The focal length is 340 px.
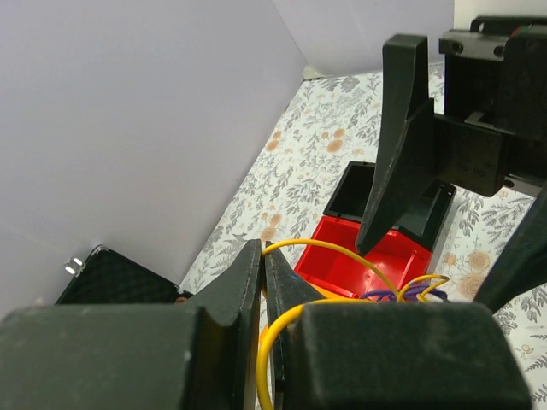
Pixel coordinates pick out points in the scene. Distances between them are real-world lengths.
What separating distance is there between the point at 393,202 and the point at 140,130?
622 mm

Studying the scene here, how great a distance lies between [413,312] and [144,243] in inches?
30.22

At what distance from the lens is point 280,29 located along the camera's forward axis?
0.944 m

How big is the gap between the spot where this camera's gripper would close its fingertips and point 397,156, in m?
0.096

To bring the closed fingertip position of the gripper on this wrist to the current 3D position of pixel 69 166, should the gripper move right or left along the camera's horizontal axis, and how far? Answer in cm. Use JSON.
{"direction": "left", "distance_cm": 36.3}

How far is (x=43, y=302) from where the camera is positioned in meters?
0.616

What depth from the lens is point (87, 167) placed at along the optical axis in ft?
2.088

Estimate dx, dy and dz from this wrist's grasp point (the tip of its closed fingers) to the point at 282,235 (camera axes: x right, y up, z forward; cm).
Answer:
(3.5, -4.1, 58.1)

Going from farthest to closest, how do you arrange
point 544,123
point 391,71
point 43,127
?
point 43,127 > point 391,71 > point 544,123

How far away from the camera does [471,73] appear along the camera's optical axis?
17.7 cm

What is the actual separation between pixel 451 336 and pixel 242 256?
0.298ft

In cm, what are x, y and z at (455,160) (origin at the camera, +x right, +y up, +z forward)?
(11.6, 3.0, 20.5)

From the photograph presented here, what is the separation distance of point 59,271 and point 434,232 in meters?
0.667

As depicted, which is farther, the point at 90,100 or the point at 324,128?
the point at 324,128

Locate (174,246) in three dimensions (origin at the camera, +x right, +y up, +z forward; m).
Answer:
(-0.220, -0.091, 0.801)

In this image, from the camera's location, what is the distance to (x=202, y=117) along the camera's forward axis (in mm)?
804

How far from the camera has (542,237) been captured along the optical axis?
0.452 ft

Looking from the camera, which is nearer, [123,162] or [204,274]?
[123,162]

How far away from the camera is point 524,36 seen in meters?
0.137

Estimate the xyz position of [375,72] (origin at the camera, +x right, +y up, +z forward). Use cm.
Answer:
(28.1, 35.1, 86.0)

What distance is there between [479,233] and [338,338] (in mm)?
571

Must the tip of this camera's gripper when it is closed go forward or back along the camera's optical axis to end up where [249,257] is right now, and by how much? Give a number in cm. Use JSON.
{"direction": "back", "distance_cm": 3.4}

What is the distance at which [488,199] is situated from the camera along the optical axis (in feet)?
1.737

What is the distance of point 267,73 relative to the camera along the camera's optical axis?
93.5cm

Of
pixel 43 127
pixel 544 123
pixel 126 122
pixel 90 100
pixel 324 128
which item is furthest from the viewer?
pixel 324 128

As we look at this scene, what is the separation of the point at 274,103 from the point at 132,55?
422 millimetres

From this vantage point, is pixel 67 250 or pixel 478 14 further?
pixel 67 250
